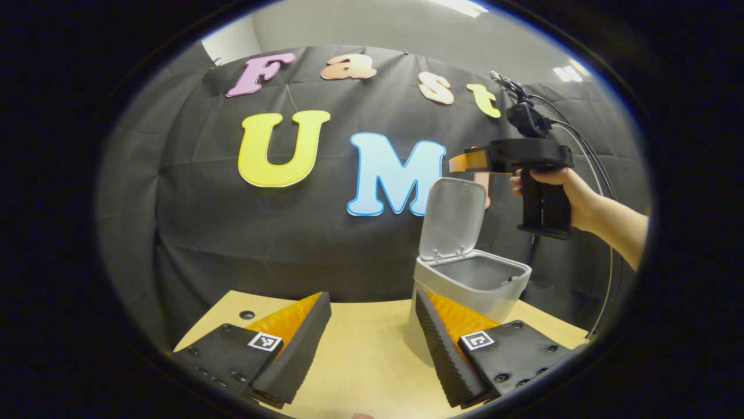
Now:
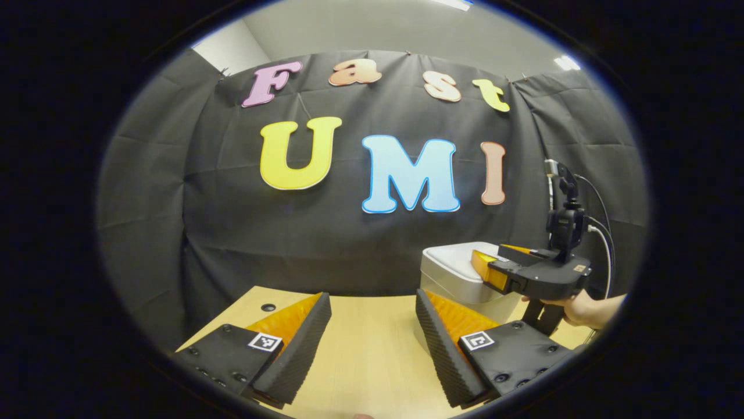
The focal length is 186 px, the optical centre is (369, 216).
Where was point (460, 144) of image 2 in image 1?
[451, 147]
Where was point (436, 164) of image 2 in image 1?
[425, 167]
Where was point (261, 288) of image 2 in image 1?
[238, 293]
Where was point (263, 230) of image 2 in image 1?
[239, 231]
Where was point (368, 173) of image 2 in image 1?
[355, 172]
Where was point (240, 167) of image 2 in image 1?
[217, 161]
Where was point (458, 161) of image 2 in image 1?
[448, 165]
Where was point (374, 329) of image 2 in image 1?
[362, 338]
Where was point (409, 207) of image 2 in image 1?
[396, 210]
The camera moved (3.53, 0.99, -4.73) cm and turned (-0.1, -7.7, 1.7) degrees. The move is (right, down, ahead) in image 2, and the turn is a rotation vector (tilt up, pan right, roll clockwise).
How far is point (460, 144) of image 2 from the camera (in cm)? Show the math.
Match in image 1: (451, 147)
Lens distortion: too large to triangulate
Estimated depth ≈ 74.0 cm
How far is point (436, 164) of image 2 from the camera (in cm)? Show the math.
Match in image 1: (425, 167)
Lens distortion: too large to triangulate
Estimated depth ≈ 71.7 cm
